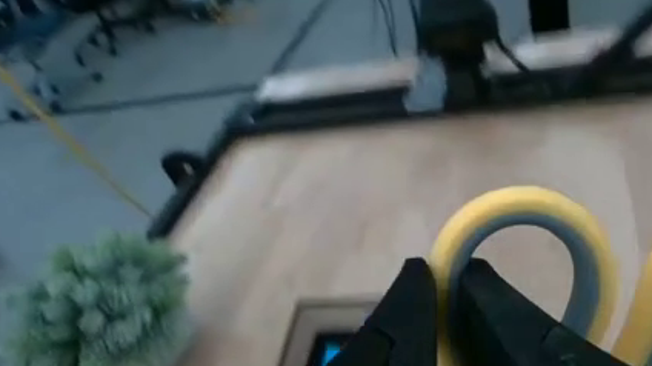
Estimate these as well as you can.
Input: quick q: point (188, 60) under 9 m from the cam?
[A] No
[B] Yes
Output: B
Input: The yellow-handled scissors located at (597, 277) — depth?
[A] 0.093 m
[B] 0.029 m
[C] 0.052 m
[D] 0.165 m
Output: A
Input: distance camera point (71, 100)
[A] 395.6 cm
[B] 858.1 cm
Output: A
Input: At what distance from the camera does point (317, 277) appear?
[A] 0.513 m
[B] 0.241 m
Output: A
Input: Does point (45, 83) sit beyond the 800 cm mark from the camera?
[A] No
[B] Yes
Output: A
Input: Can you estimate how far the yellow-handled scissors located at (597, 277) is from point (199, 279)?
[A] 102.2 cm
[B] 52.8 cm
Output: B
